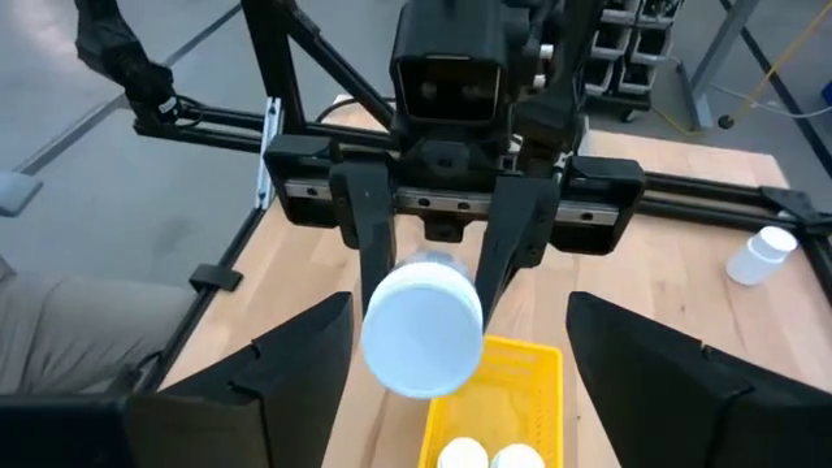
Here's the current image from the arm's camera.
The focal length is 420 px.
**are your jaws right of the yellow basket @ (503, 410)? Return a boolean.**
false

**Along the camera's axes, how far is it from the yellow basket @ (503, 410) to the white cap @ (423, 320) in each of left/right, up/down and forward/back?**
84 mm left, 149 mm up, 297 mm back

